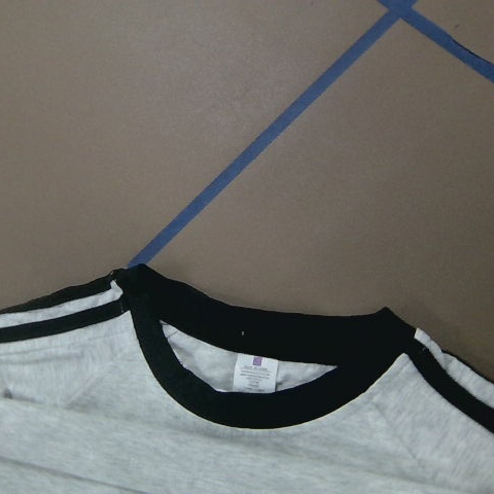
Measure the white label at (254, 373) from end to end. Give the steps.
True span ≈ 2.5 cm
Endpoints: (235, 372), (276, 376)
Span in pixels = sqrt((276 - 235)^2 + (376 - 372)^2) = 41 px
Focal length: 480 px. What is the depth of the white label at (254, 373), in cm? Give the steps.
Depth = focal length * true span / span in pixels = 480 * 2.5 / 41 = 29.3 cm
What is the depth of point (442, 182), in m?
0.290
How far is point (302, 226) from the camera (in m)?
0.306
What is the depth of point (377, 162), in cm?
30.3
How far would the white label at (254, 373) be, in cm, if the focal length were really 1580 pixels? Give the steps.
Depth = focal length * true span / span in pixels = 1580 * 2.5 / 41 = 96.3 cm
